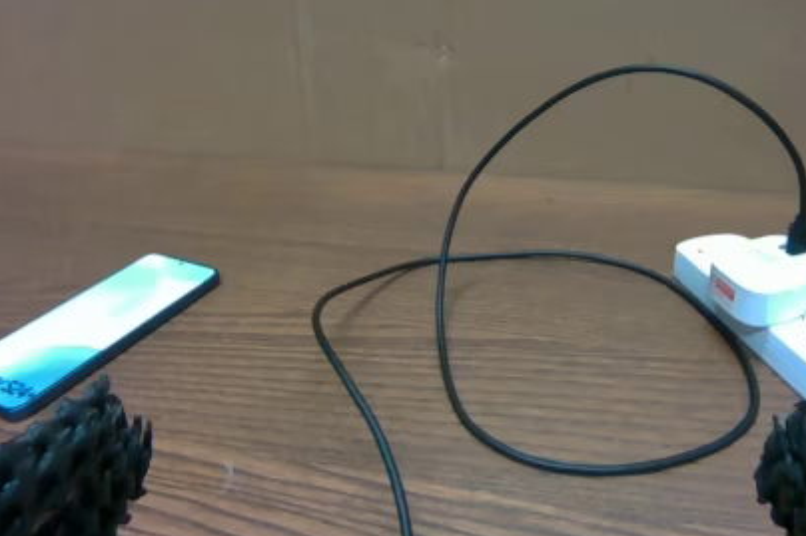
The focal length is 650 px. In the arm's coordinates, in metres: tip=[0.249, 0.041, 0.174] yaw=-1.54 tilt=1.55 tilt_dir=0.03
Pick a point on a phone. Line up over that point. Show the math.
Phone: pixel (38, 363)
Where the gripper would land: below the picture
Offset right in the picture: about -0.263 m
Offset up in the picture: about 0.231 m
Picture right, in the arm's axes = (cos(yaw), sin(yaw)) = (cos(-1.54), sin(-1.54)) = (0.031, -1.000)
Picture up, in the arm's axes = (-sin(yaw), cos(yaw)) = (1.000, 0.031)
Move = offset right * picture right + offset up * picture up = -0.263 * (0.031, -1.000) + 0.231 * (1.000, 0.031) = (0.223, 0.270) m
Goal = tip + move = (0.249, 0.041) + (0.223, 0.270) = (0.472, 0.311) m
Length of the move = sqrt(0.223^2 + 0.270^2) = 0.350 m
Lined up already (within 0.02 m)? 0.350 >= 0.02, so no
